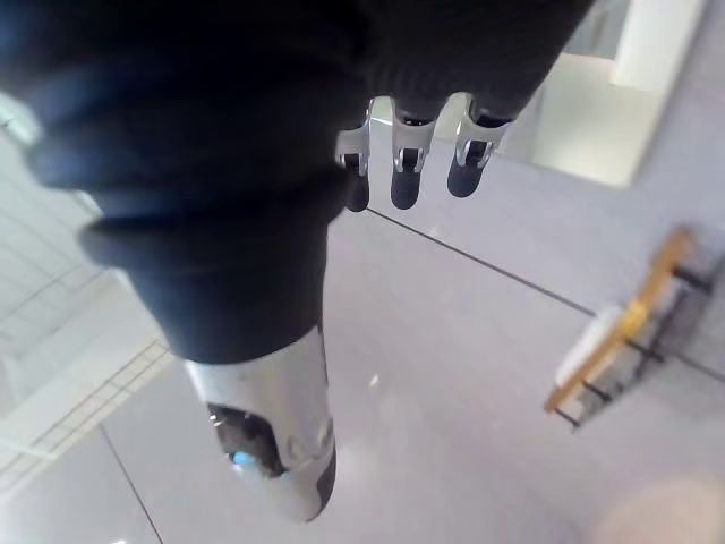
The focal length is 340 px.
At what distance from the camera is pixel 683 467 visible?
43.7 centimetres

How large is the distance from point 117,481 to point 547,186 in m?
1.101

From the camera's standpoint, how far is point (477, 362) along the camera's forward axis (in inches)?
26.32

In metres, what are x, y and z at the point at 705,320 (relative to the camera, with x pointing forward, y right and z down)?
(0.315, 0.331, 0.034)

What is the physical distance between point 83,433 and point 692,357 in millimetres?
1220

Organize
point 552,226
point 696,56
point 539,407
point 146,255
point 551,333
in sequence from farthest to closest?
point 539,407
point 551,333
point 552,226
point 696,56
point 146,255

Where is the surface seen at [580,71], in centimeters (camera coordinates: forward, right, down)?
(27.3, 18.3, -17.1)

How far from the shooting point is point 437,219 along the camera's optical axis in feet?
1.661

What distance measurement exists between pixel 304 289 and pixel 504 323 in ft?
1.775

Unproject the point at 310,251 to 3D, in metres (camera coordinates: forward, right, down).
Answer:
(0.062, -0.008, -0.006)

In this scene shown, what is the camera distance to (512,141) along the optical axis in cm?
35.0

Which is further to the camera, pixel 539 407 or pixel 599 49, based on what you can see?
pixel 539 407

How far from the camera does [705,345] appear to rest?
328mm

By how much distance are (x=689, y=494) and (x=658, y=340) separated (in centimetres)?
28.9

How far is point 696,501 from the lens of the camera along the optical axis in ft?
1.485

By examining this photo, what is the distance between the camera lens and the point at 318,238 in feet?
0.208

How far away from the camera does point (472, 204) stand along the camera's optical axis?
440 mm

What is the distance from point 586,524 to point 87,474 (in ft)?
3.896

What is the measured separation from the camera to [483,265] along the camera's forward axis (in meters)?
0.494

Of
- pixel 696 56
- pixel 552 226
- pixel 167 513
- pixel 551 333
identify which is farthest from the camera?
pixel 167 513

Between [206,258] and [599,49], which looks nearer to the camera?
[206,258]

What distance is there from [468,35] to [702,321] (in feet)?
1.345

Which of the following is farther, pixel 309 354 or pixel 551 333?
pixel 551 333
